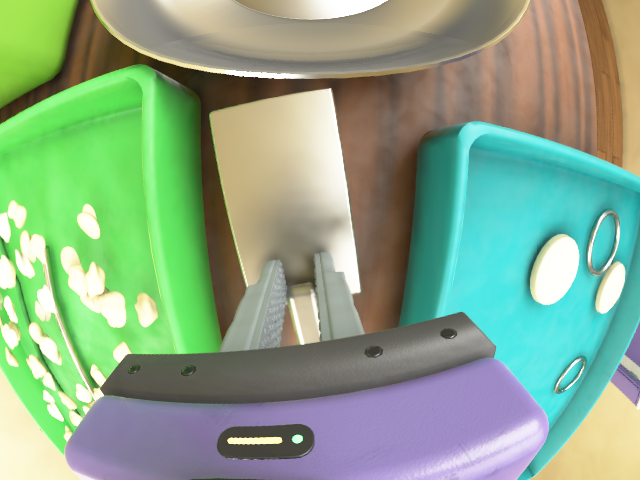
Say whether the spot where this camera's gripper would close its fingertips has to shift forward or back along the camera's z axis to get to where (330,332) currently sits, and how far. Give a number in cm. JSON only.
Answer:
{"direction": "back", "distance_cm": 9.1}

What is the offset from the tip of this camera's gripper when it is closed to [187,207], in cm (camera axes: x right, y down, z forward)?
(-10.8, -5.2, 4.7)

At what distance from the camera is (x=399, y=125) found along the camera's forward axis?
26.2 cm

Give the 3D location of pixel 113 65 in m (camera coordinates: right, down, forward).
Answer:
(-0.252, -0.213, 0.222)

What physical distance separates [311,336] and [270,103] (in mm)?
152

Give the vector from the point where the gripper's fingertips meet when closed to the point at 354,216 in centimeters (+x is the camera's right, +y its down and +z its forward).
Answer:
(4.9, -4.7, 10.3)

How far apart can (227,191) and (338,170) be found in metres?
0.07

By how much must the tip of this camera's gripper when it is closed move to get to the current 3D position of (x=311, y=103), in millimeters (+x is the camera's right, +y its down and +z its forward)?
(8, -105, -29)

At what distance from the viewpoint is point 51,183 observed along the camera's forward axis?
242mm

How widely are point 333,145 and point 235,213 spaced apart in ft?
0.25

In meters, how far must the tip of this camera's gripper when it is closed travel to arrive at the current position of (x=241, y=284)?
0.14

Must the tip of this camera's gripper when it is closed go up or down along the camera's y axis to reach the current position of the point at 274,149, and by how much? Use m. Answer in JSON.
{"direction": "up", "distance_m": 0.078}

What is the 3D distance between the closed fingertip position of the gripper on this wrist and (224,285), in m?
0.16

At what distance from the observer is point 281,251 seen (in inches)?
7.07

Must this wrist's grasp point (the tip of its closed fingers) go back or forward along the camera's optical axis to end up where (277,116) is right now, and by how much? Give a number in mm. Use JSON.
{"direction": "back", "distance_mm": 28}

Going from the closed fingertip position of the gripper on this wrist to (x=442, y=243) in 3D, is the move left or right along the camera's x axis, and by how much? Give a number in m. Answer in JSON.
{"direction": "right", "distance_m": 0.116}

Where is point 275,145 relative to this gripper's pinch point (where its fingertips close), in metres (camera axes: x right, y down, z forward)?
(-0.014, -0.080, -0.023)

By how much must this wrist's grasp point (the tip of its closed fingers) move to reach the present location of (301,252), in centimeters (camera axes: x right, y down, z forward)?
(0.1, -1.4, -0.4)

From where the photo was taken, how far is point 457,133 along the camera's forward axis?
18.6 cm

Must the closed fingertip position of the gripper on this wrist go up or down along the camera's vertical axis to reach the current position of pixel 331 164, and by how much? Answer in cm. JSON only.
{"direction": "up", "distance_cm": 6.9}
